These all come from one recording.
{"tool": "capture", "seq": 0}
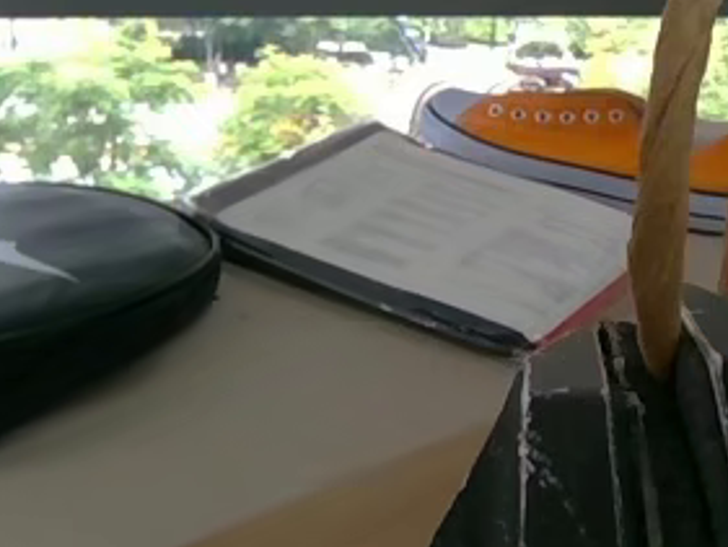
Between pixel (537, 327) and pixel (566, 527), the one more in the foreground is pixel (566, 527).
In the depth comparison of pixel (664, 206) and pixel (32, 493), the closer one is pixel (664, 206).
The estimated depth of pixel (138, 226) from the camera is 21 in.
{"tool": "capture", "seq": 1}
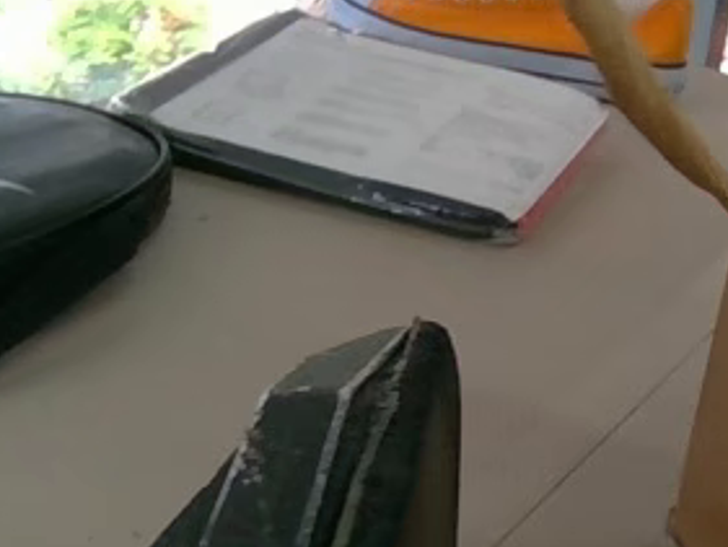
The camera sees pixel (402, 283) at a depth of 17 in.
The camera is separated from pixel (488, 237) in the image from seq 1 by 19 in.
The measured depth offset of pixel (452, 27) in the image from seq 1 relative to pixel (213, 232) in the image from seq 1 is 8 in.
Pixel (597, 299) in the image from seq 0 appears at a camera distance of 20 in.
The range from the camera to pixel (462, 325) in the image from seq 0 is 20 in.
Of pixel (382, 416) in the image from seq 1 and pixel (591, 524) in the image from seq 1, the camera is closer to pixel (382, 416) in the image from seq 1.
